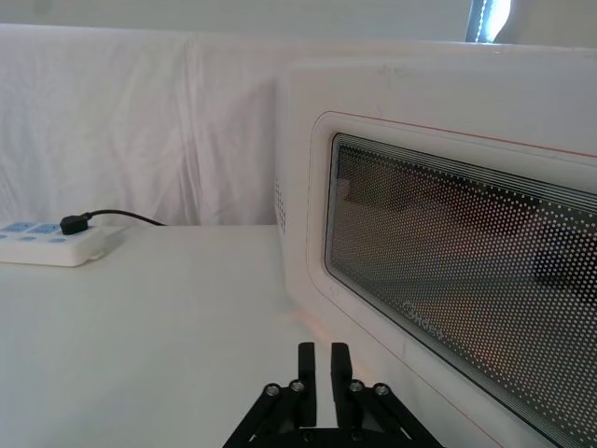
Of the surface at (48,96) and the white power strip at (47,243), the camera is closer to the white power strip at (47,243).
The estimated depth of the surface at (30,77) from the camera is 0.57 meters.
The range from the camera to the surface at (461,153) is 0.19 meters.
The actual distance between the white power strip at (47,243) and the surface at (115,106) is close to 0.25 meters.
